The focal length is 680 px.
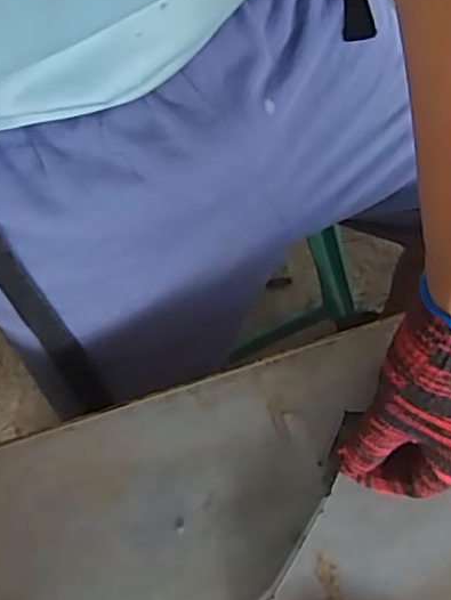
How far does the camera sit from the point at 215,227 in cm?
49.2

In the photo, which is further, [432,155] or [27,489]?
[27,489]

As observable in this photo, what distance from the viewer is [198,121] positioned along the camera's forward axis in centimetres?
44.4

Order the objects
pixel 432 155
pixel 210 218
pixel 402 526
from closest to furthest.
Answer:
pixel 432 155, pixel 402 526, pixel 210 218

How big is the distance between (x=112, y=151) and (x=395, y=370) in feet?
0.737

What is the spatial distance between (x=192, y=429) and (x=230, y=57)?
248 millimetres

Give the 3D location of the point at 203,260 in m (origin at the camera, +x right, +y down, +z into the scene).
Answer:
(-0.015, -0.029, 0.505)

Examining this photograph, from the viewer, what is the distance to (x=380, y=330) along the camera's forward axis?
47.2cm

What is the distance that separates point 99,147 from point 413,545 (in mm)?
322

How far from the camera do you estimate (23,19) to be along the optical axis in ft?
0.983

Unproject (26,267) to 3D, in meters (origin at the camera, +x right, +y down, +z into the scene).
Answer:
(-0.134, -0.022, 0.471)

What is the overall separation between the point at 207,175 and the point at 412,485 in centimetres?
24.1

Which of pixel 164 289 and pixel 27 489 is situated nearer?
pixel 27 489

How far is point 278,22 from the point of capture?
18.11 inches

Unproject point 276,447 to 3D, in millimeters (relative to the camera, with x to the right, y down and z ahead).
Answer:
(35, 99, 453)

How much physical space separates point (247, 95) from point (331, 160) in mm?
99

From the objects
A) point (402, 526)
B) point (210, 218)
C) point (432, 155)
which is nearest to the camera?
point (432, 155)

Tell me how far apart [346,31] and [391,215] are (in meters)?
0.161

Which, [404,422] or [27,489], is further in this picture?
[27,489]

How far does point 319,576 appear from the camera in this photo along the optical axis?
16.82 inches

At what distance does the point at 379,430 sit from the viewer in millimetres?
379

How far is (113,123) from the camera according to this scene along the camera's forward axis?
0.434 m

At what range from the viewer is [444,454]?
366 mm
